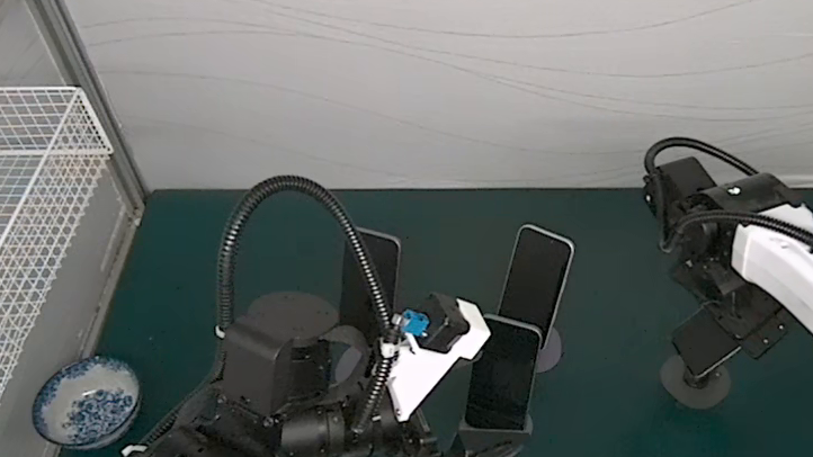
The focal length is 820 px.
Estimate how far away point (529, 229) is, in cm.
97.1
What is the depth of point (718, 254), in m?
0.698
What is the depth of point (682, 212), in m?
0.727
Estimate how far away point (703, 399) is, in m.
1.023
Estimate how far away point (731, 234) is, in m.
0.685
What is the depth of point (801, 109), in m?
1.160
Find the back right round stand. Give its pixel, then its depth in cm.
(705, 391), 103.1 cm
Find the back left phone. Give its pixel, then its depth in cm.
(369, 277), 55.1 cm
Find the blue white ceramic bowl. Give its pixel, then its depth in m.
(103, 393), 0.998 m
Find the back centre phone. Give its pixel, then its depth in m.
(541, 263), 0.972 m
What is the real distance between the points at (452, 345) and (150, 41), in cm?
74.4
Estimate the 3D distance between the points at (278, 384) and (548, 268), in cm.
50.0
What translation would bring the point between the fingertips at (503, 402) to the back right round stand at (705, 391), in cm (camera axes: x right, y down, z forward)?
25.4, 4.5, 36.3
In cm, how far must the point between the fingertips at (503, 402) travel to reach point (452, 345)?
11.9
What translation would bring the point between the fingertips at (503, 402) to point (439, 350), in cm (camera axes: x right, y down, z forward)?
-4.5, -5.2, -9.8
